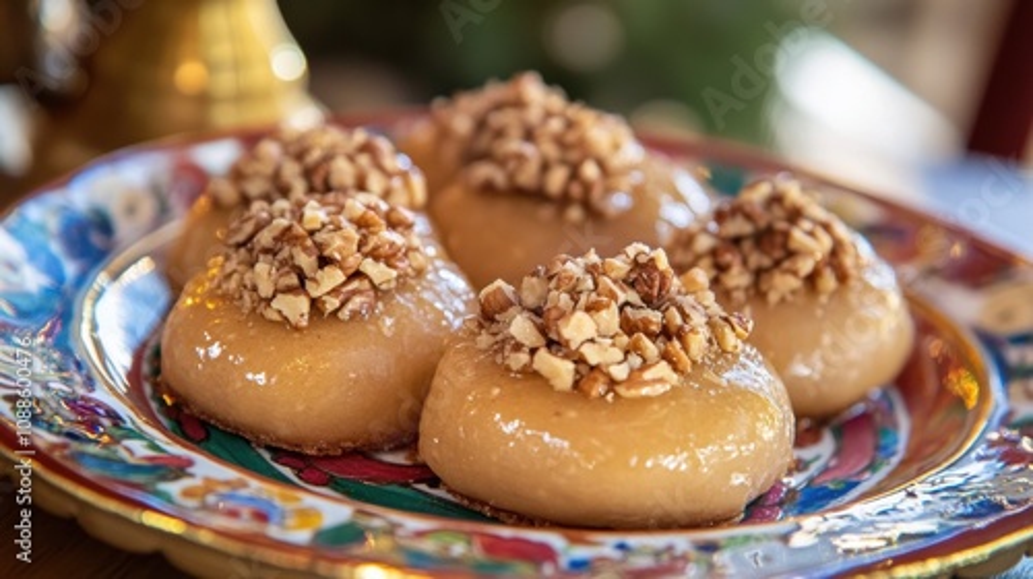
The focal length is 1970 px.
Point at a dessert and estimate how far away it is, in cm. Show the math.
Pixel: (606, 402)
Endpoints: (428, 393), (788, 406)
Apparent span = sqrt((788 - 428)^2 + (406 - 393)^2) = 360 px
True span: about 6.3 cm
Depth = focal length * true span / apparent span = 1970 * 6.3 / 360 = 34.5 cm
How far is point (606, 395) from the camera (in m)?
0.341
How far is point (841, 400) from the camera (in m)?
0.406
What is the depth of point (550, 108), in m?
0.448
